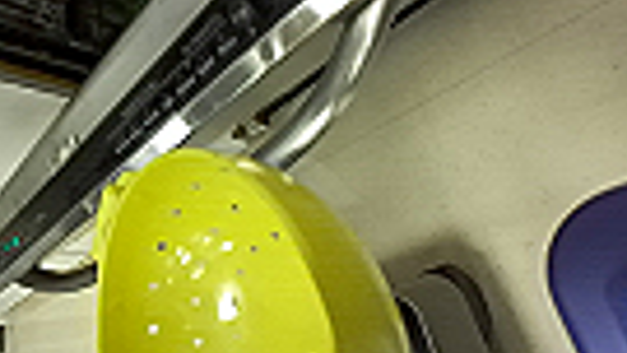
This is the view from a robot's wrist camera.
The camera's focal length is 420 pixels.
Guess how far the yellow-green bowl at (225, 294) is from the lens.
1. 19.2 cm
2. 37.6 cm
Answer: 1
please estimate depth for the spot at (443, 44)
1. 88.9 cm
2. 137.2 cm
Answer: 1
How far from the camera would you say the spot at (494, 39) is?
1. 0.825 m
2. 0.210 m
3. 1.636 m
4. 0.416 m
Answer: 1
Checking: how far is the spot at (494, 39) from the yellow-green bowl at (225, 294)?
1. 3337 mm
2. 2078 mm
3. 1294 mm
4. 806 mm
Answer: 4
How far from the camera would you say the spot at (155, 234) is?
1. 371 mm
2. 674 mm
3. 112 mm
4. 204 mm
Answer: 4
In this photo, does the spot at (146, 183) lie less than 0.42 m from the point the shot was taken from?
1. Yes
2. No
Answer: 1
